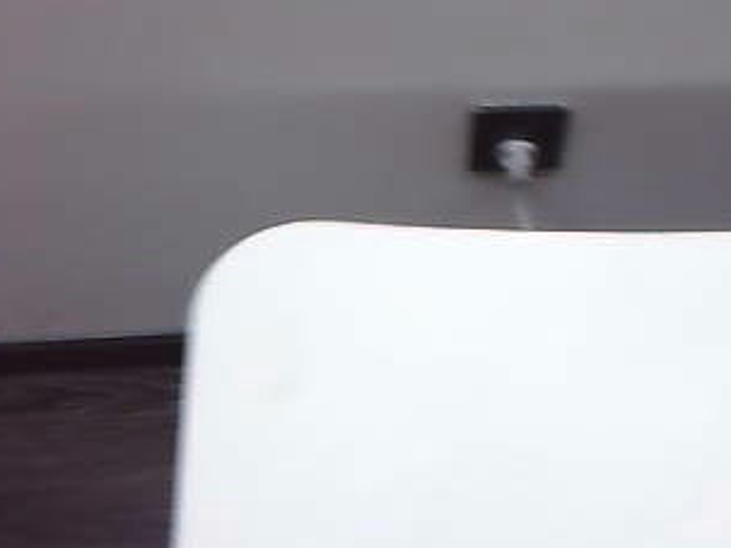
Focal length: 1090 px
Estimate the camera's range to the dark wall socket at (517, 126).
39 inches
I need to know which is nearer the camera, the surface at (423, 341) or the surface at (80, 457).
the surface at (423, 341)
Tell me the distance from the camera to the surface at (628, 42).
35 inches
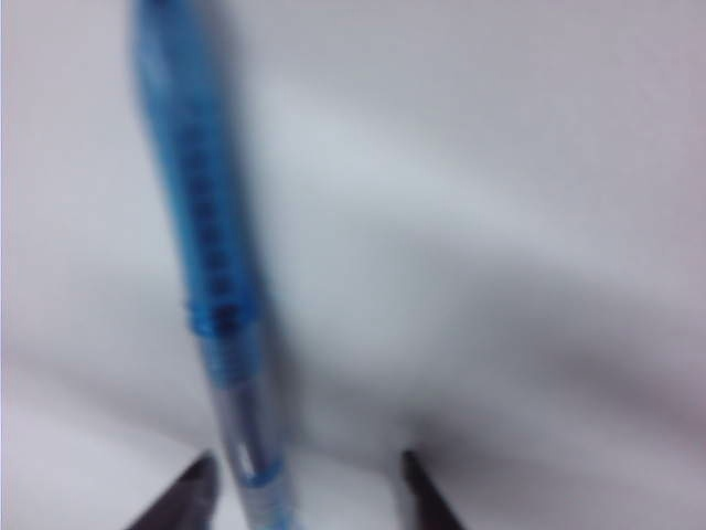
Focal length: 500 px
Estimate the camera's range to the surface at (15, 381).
4 inches
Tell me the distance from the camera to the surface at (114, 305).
4 inches
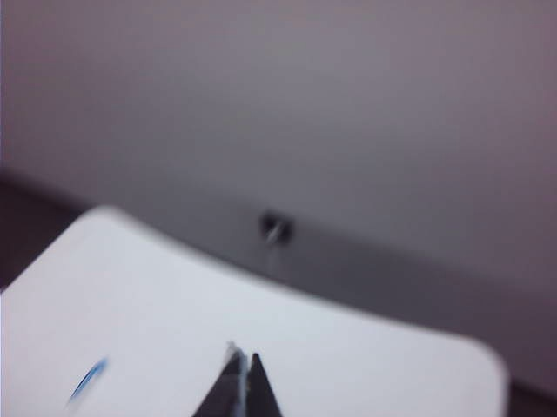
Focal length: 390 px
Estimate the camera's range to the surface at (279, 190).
40 inches
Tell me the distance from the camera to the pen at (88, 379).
21 inches
